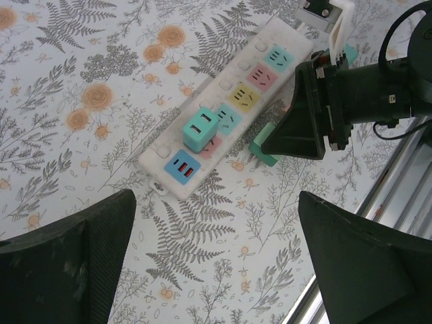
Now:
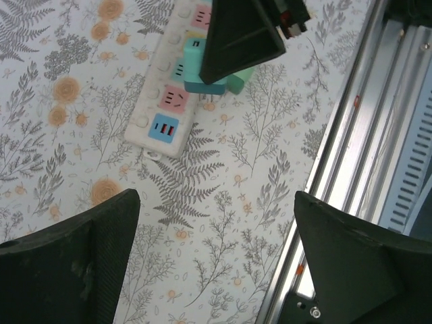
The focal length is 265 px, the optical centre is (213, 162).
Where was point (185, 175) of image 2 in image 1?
[192, 229]
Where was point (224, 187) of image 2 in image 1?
[228, 255]
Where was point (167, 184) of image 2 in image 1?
[169, 232]
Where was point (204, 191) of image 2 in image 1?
[206, 253]
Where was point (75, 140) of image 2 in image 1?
[87, 152]
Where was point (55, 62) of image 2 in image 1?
[97, 65]
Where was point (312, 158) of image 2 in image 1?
hidden
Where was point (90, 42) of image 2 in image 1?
[139, 60]
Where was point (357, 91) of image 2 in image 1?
[382, 200]
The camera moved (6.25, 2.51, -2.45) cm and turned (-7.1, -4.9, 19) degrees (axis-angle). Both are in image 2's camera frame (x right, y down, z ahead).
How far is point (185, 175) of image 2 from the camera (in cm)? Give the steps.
Match in image 1: (192, 229)
Lens distortion: small
Without the rotation = (192, 229) rotated by (7.1, 4.9, -19) degrees = (232, 195)
Shift in x = 232 - 185 = 47 px
Pixels from centre = 232 - 213 = 19 px
Depth = (focal length · move right - pixels from centre · move ahead) / shift = (265 · 6.25 - 19 · (-2.45)) / 47 = (1656.25 - (-46.55)) / 47 = 1702.8 / 47 = 36.2 cm
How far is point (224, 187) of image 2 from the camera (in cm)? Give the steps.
Match in image 1: (228, 255)
Lens distortion: small
Without the rotation = (228, 255) rotated by (7.1, 4.9, -19) degrees = (273, 208)
Shift in x = 273 - 224 = 49 px
Pixels from centre = 273 - 213 = 60 px
Depth = (focal length · move right - pixels from centre · move ahead) / shift = (265 · 6.25 - 60 · (-2.45)) / 49 = (1656.25 - (-147)) / 49 = 1803.25 / 49 = 36.8 cm
